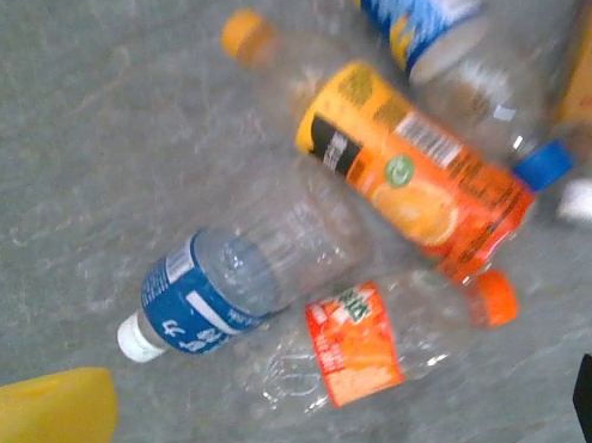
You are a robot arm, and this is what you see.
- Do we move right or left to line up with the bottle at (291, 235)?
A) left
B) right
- A
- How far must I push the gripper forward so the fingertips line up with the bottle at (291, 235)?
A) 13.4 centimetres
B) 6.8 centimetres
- A
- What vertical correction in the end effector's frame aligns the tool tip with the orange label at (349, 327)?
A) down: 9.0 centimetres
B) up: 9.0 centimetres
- A
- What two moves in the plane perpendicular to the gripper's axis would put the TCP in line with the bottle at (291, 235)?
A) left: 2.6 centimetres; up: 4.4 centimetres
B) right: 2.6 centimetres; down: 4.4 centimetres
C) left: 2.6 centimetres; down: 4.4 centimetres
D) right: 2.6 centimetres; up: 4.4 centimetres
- C
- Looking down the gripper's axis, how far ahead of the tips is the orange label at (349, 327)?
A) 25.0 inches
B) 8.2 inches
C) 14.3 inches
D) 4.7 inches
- D
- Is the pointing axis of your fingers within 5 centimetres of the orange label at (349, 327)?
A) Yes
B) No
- B
